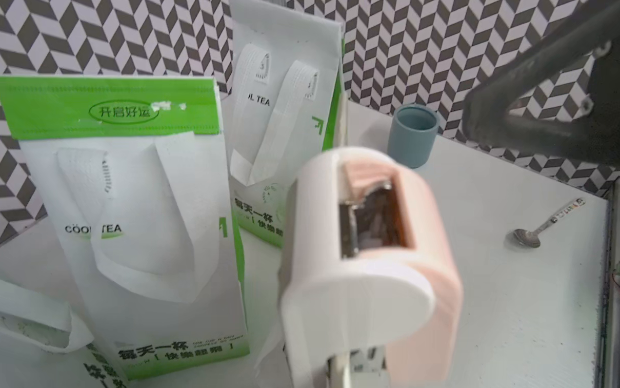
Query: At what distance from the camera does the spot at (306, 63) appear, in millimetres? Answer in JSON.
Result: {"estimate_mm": 326}
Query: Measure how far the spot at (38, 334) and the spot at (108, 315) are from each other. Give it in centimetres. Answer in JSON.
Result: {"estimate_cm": 4.8}
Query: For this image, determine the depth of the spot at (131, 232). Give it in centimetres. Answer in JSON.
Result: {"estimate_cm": 24.3}
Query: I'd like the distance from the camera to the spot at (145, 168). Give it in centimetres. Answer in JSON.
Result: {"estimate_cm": 23.5}
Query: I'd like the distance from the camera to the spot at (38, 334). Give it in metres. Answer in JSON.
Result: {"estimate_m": 0.240}
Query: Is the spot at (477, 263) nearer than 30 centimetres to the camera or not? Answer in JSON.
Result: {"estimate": false}
